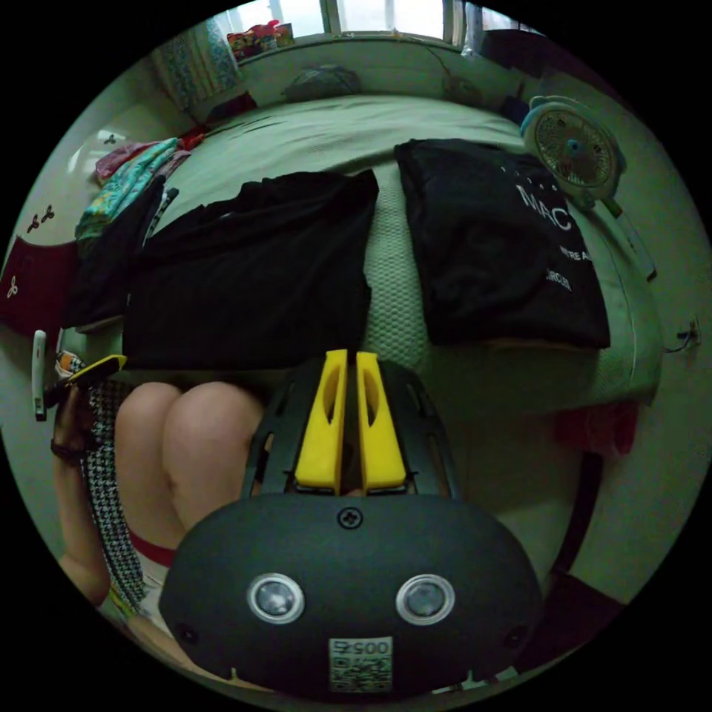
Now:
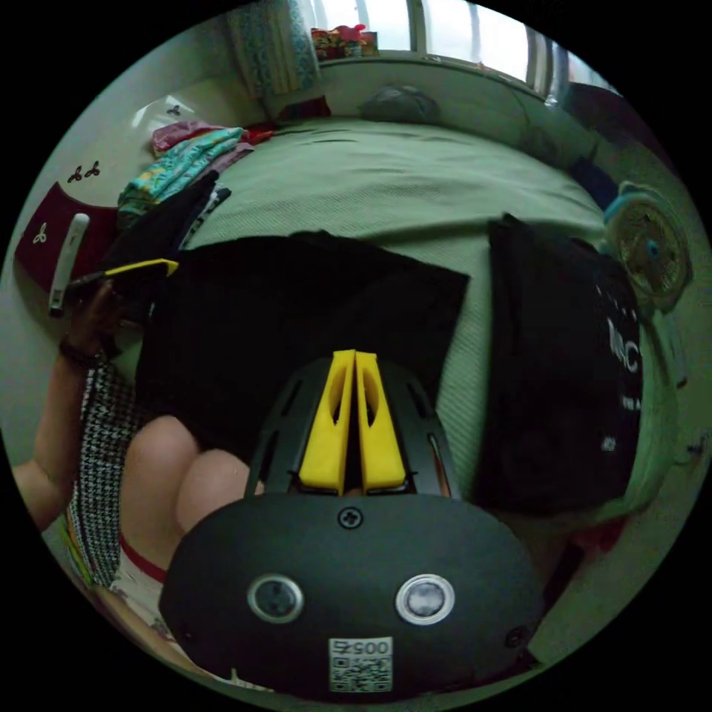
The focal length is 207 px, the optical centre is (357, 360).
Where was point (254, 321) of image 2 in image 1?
[215, 264]
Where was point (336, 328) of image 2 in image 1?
[279, 244]
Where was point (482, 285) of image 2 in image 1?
[396, 191]
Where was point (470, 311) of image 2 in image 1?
[387, 209]
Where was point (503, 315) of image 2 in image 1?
[412, 199]
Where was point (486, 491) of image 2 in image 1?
[429, 317]
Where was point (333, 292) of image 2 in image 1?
[274, 224]
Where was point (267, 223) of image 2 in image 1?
[215, 200]
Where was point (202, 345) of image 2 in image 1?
[175, 300]
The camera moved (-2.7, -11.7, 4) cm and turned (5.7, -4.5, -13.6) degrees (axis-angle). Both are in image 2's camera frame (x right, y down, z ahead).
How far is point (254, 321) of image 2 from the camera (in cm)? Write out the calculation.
In image 1: (215, 264)
Lens distortion: too large to triangulate
Estimated depth ≈ 25.1 cm
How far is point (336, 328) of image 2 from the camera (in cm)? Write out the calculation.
In image 1: (279, 244)
Lens distortion: too large to triangulate
Estimated depth ≈ 23.3 cm
